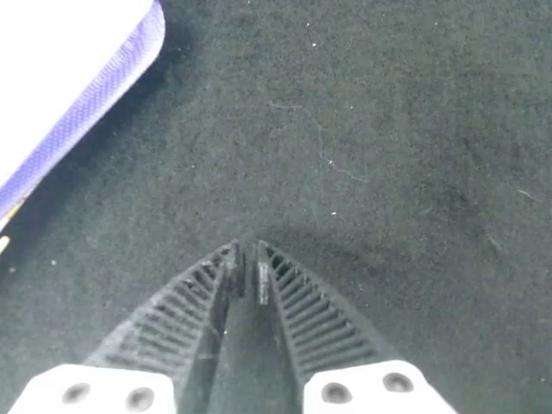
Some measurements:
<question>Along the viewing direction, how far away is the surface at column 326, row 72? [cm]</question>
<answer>16.3 cm</answer>
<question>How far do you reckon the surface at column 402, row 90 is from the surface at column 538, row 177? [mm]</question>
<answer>68 mm</answer>
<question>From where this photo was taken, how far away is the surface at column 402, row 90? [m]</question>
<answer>0.164 m</answer>
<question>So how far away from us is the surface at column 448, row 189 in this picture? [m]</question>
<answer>0.162 m</answer>
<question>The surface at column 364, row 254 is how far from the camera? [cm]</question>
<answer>15.4 cm</answer>
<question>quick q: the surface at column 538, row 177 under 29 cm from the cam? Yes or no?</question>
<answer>yes</answer>
